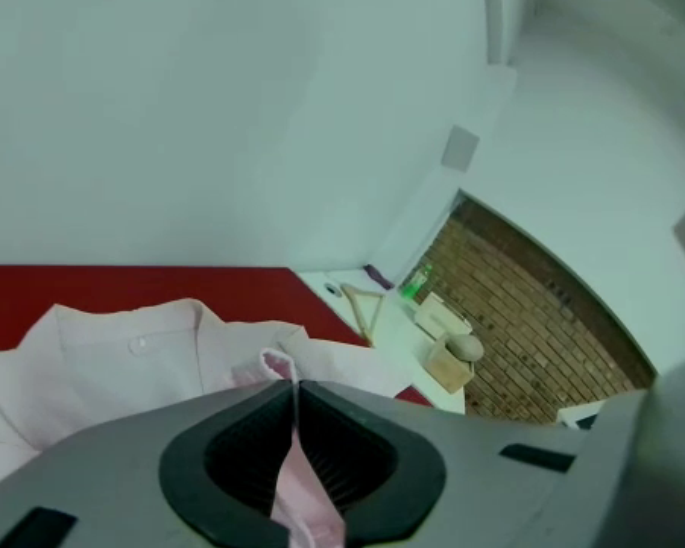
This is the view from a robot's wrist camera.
### farther from camera: pixel <401, 245> than the pink shirt located at <88, 380>?
Yes.

### Between pixel <284, 310> and pixel <183, 140>, which is further from where the shot was taken?
pixel <284, 310>

### Need depth of pixel <331, 119> from the camera. (Unit: cm) Digits only.
43.4

